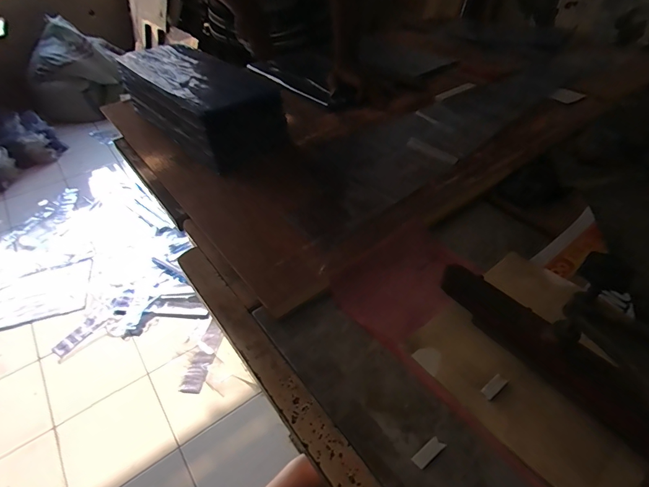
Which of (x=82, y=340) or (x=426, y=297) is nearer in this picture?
(x=426, y=297)

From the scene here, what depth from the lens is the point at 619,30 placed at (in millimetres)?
1354

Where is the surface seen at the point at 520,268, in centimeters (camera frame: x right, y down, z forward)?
(26.3, 3.4, 50.6)

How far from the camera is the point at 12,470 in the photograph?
3.979 ft

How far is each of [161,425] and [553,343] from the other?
4.298ft

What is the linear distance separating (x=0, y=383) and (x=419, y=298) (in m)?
1.66

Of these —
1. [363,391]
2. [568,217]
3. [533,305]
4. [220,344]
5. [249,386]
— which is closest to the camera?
[363,391]

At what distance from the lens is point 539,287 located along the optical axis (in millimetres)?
487

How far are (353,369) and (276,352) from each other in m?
0.09

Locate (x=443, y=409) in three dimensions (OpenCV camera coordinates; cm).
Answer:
(11.8, 16.6, 37.8)

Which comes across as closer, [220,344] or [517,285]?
[517,285]

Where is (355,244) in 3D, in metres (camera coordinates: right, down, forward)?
(0.043, 0.002, 0.530)

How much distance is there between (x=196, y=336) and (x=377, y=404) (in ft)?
4.26

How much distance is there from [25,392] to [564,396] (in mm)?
1708

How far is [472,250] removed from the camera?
0.54 metres

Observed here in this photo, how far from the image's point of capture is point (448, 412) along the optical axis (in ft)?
1.23

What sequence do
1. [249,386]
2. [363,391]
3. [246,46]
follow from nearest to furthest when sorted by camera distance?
1. [363,391]
2. [246,46]
3. [249,386]

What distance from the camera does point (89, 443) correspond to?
1276mm

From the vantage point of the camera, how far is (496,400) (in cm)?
38.0

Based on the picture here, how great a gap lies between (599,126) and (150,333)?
1.59m

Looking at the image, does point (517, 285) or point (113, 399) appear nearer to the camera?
point (517, 285)

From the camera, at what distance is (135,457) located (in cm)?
123.2

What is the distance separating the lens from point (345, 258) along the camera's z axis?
0.52 metres
